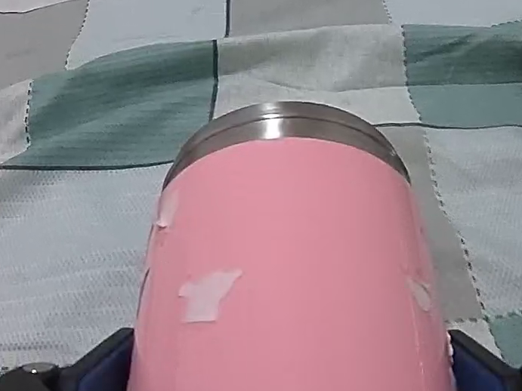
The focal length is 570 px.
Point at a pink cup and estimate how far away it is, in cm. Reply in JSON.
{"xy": [293, 355], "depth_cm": 10.2}
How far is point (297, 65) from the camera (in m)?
0.291
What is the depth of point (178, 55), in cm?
28.5
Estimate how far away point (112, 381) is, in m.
0.118
